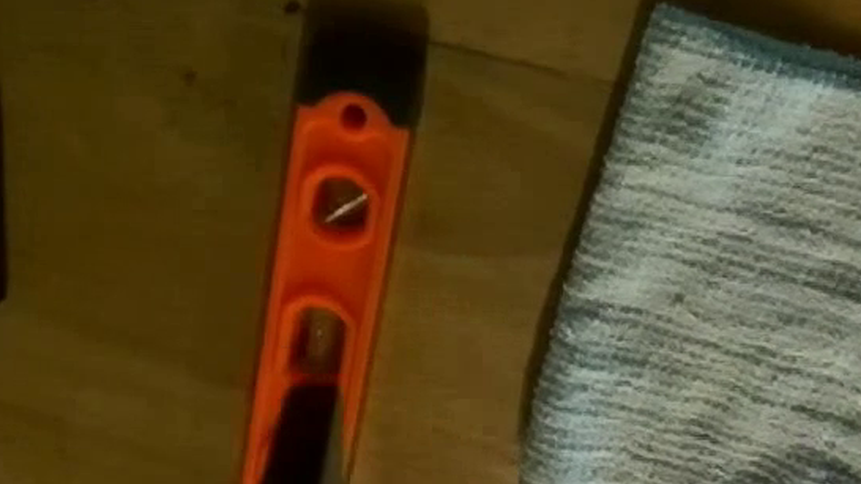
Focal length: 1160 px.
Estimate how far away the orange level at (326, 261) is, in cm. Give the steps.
Real size: about 4.2 cm
Edges: (274, 252), (386, 273)
Apparent size = sqrt((386 - 274)^2 + (273 - 252)^2) = 114 px
Depth = focal length * real size / apparent size = 1160 * 4.2 / 114 = 42.7 cm
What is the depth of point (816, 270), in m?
0.394
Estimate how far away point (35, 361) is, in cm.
48.1
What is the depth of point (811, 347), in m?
0.403
